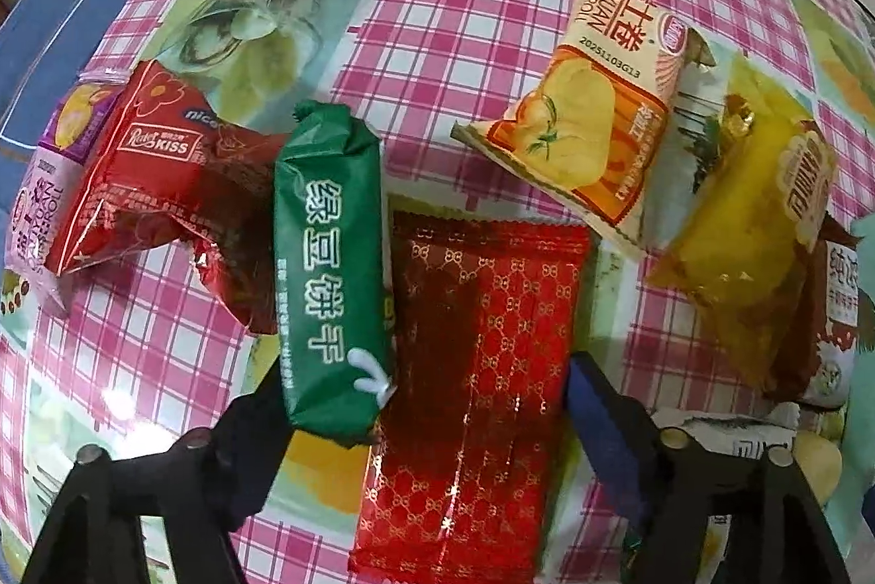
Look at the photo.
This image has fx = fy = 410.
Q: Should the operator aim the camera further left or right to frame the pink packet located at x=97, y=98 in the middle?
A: Left.
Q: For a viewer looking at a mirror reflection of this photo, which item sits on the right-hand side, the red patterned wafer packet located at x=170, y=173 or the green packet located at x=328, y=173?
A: The red patterned wafer packet.
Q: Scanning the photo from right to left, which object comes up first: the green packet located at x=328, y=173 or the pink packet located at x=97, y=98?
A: The green packet.
